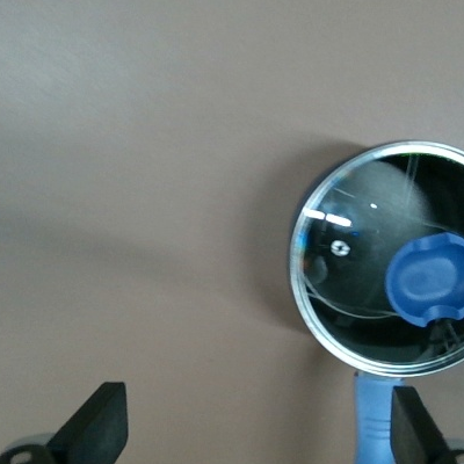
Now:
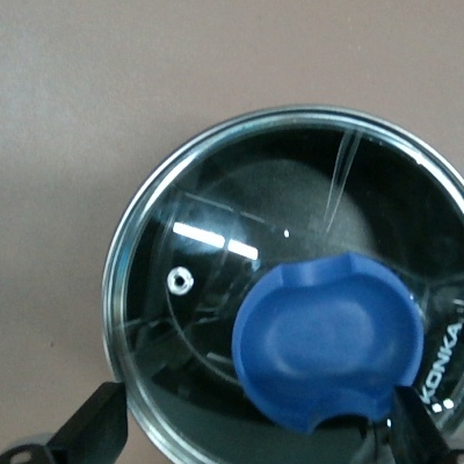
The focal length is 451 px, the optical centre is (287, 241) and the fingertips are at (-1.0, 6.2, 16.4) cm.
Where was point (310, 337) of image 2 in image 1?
[424, 277]
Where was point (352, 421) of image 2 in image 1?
[442, 322]
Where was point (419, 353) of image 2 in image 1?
out of view
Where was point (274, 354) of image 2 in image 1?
[404, 286]
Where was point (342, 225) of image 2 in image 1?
[414, 205]
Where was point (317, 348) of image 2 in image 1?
[427, 283]
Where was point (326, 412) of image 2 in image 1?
[431, 316]
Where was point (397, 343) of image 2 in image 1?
out of view
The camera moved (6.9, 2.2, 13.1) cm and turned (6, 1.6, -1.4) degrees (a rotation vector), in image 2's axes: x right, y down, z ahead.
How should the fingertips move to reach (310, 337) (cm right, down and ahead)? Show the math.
Match in image 1: (424, 277)
Lens distortion: small
With the camera's turn undone = (424, 277) rotated by (-6, -1.6, 1.4) degrees = (411, 328)
Shift in x = 411 - 310 = 101 px
Pixels from centre = 411 - 287 = 124 px
Depth = (focal length · move right - pixels from centre · move ahead) / shift = (451 · 6.9 - 124 · 13.1) / 101 = (3111.9 - 1624.4) / 101 = 1487.5 / 101 = 14.7 cm
Right of the camera = (x - centre x) · depth / focal length = (310 - 287) · 14.7 / 451 = 0.7 cm
Down from the camera = (y - centre y) · depth / focal length = (337 - 241) · 14.7 / 451 = 3.1 cm
Offset = (right, down, depth) - fingertips = (0.7, 3.1, 14.7) - (-1.0, 6.2, 16.4) = (1.7, -3.1, -1.7) cm
Is that point where the fingertips would close? no
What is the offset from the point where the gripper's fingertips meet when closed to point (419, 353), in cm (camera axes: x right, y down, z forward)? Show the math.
Match in image 1: out of view, so can't triangulate
Estimated depth ≈ 14.6 cm
Right of the camera = (x - centre x) · depth / focal length = (419 - 287) · 14.6 / 451 = 4.3 cm
Down from the camera = (y - centre y) · depth / focal length = (353 - 241) · 14.6 / 451 = 3.6 cm
Offset = (right, down, depth) - fingertips = (4.3, 3.6, 14.6) - (-1.0, 6.2, 16.4) = (5.3, -2.6, -1.8) cm
Is that point where the fingertips would close? no
